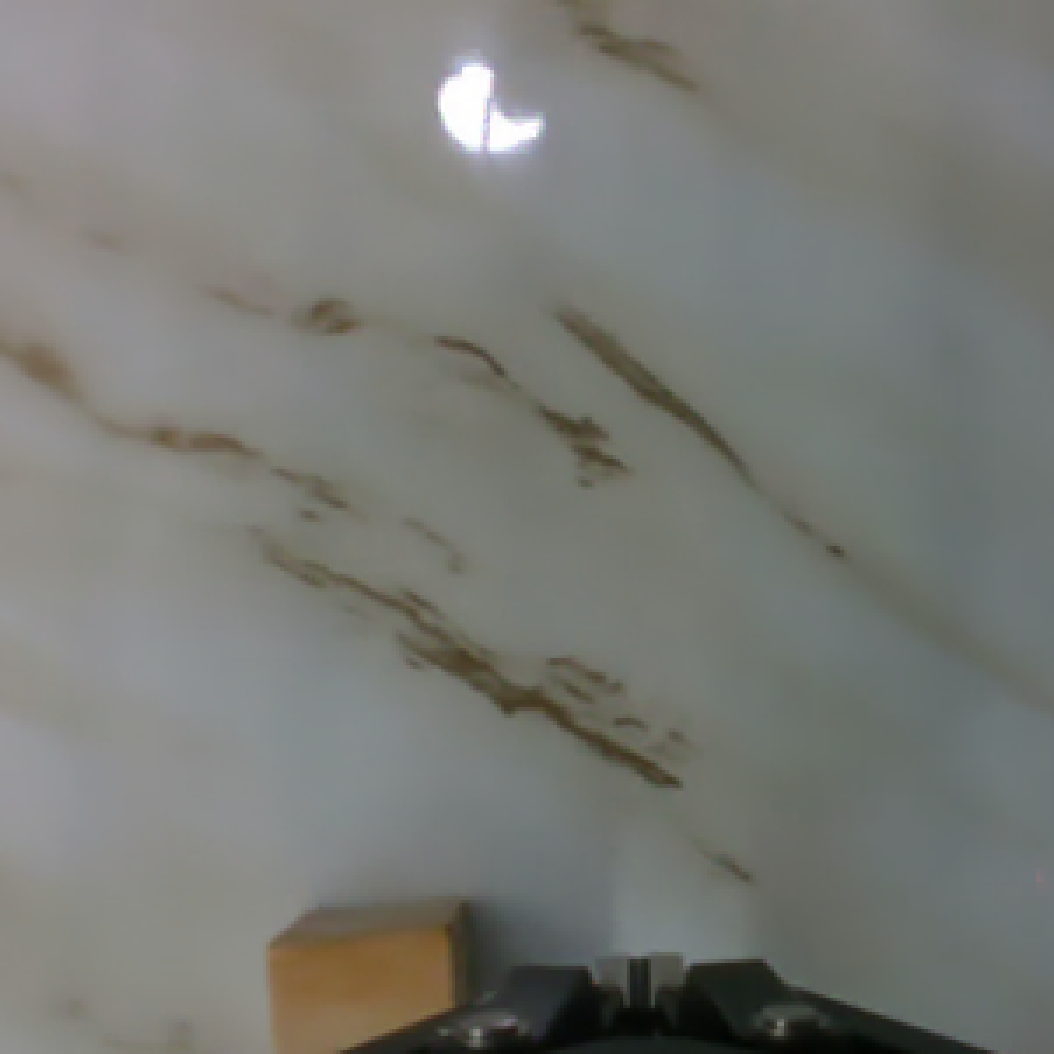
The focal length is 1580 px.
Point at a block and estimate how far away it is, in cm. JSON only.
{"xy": [369, 978], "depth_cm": 25.5}
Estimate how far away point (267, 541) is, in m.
0.29
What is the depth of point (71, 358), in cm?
28.9
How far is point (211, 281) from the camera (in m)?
0.29
